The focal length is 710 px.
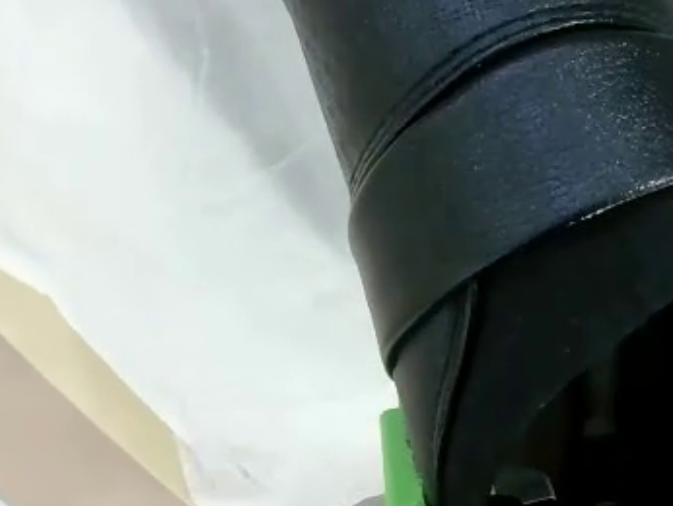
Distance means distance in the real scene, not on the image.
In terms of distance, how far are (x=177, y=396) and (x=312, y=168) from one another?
19.5cm

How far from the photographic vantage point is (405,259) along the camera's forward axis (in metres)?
0.10

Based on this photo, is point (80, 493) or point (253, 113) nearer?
point (253, 113)

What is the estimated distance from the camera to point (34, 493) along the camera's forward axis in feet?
1.57

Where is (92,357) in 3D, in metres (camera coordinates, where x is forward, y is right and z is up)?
(0.392, -0.142, -0.061)

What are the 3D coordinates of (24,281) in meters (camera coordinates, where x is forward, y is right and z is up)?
(0.370, -0.175, -0.016)

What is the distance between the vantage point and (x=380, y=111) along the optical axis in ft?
0.33

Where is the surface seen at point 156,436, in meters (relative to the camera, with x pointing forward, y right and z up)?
(0.411, -0.109, -0.112)

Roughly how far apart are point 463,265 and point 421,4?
1.46 inches

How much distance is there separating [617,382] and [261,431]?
0.26m

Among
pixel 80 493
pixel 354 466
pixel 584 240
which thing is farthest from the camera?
pixel 80 493

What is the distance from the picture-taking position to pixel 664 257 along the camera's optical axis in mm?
79

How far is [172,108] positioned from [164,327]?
0.14 m

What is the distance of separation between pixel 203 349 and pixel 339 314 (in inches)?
4.03

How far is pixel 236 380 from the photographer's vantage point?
0.34 m

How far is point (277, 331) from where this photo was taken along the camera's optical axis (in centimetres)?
28.8

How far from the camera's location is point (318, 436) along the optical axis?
331 millimetres

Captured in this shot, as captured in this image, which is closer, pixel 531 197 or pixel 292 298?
pixel 531 197

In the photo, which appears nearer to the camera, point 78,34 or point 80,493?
point 78,34

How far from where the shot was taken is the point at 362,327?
25.8cm

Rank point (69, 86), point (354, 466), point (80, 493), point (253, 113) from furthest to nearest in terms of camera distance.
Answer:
point (80, 493) > point (354, 466) > point (69, 86) > point (253, 113)

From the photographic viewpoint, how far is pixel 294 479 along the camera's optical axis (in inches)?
14.13

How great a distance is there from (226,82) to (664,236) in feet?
0.55
